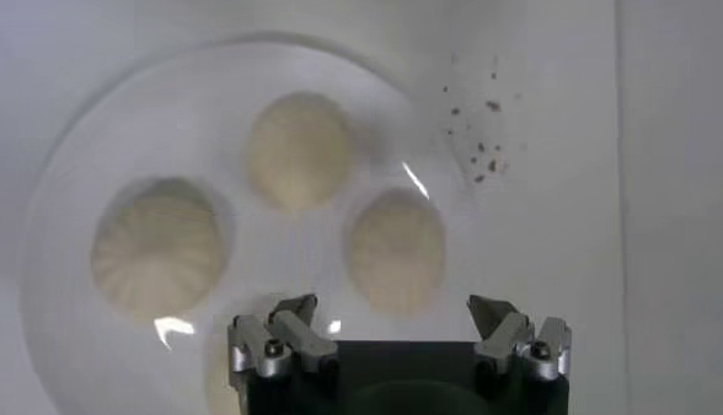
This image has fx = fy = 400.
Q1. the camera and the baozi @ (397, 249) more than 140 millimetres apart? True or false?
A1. True

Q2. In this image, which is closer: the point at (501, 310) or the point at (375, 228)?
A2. The point at (501, 310) is nearer the lens.

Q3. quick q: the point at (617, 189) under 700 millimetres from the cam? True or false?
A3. True

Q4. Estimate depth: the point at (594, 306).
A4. Roughly 387 millimetres from the viewpoint.

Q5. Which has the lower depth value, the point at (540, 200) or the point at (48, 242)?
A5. the point at (48, 242)

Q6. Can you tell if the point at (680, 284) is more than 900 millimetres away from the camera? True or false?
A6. False

